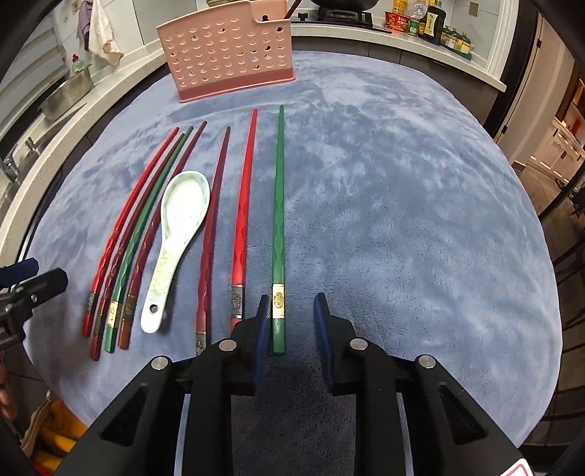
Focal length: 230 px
distance from the surface at (243, 346) to the surface at (142, 144) is roughly 280 mm
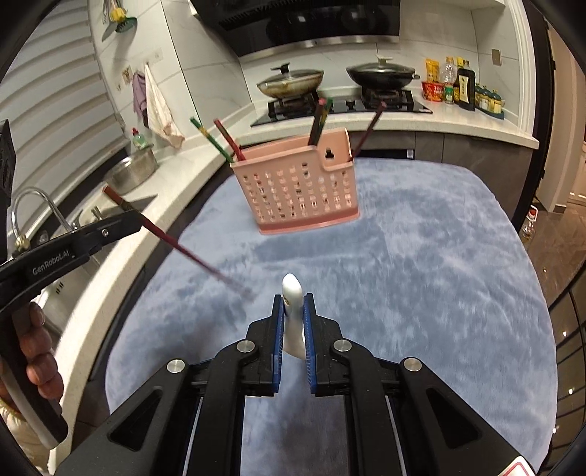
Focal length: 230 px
distance from the surface at (209, 192) to the surface at (463, 259) is roughly 675 mm
